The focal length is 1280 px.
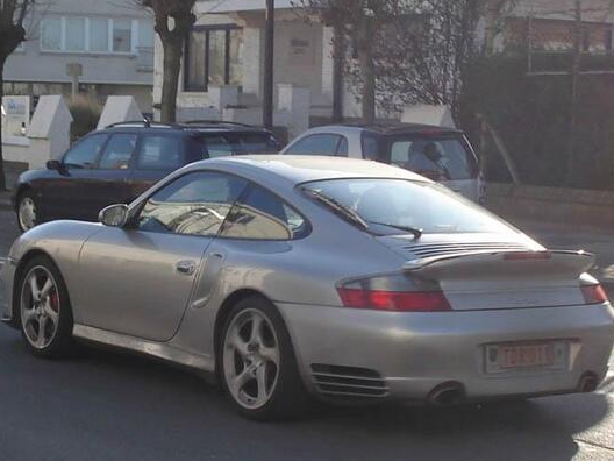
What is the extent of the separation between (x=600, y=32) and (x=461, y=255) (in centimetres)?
1752

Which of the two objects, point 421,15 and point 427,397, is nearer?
point 427,397

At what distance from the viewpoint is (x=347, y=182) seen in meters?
7.60

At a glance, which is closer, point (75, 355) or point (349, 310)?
point (349, 310)

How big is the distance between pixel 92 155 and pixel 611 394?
32.4 feet

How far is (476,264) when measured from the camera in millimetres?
6621

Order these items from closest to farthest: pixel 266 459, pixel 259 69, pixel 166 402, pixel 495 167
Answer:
pixel 266 459
pixel 166 402
pixel 495 167
pixel 259 69

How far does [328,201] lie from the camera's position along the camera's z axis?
7257 millimetres

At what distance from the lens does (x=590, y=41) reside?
72.7 feet

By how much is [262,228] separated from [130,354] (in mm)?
1510

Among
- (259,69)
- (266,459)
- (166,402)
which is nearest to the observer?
(266,459)

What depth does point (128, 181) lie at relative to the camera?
15.8m

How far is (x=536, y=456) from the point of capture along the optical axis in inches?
259

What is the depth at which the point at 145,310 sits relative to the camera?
25.8 ft

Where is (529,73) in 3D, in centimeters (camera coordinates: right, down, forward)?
(349, -245, 2007)

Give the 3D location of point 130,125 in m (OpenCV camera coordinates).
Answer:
(-2.25, -1.34, 16.27)

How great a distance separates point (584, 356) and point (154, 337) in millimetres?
2600

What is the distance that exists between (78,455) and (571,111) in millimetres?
14573

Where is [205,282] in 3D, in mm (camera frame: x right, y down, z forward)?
(-592, 301, 7418)

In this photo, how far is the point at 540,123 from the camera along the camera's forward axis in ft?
66.3

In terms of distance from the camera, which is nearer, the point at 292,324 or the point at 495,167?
the point at 292,324

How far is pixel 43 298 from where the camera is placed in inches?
343

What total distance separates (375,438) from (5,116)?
89.0 ft
